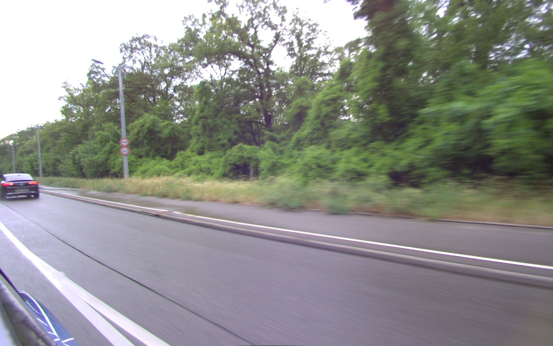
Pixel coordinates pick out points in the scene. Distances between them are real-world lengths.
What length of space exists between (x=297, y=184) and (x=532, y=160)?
6679 millimetres

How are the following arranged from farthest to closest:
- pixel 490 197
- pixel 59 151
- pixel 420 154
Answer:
pixel 59 151, pixel 420 154, pixel 490 197

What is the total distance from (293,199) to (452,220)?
4752 mm

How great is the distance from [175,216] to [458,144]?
9280 mm

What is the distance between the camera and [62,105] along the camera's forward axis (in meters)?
50.7

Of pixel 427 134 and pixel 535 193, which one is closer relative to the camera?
pixel 535 193

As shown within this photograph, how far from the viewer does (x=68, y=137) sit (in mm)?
57323

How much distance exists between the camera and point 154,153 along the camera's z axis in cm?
2928

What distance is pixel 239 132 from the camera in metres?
27.7

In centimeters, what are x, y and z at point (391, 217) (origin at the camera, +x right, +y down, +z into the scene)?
(312, 114, 749)

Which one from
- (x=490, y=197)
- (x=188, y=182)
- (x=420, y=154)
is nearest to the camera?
(x=490, y=197)

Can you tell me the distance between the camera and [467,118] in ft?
27.2

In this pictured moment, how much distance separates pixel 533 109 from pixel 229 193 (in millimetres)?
10494

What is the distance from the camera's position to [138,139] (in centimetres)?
3108

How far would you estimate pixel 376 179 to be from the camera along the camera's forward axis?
10214 millimetres

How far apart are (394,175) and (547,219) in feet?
17.0

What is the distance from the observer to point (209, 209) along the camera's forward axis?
1061cm

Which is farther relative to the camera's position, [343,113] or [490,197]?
[343,113]

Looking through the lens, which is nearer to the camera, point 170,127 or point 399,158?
point 399,158

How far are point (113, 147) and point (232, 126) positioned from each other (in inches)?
511

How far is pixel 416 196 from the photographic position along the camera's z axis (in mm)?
7568

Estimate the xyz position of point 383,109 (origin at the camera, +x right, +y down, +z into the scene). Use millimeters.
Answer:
(4690, -2566, 12099)

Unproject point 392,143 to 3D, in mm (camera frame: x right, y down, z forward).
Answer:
(5321, -1239, 12714)
